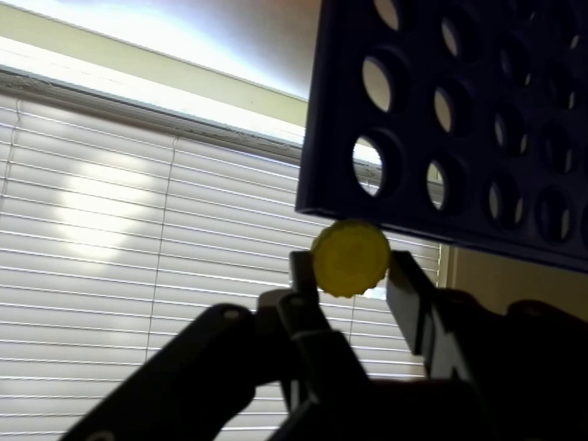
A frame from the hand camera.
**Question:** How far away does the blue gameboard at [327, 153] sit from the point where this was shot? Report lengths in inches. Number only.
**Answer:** 5.9

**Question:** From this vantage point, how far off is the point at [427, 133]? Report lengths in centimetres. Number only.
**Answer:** 17.4

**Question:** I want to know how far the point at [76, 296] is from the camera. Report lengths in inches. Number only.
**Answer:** 21.5

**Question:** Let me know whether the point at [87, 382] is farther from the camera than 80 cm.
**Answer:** Nope

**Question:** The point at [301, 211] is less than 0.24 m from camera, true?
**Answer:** Yep

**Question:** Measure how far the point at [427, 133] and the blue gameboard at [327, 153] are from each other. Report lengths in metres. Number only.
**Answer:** 0.047

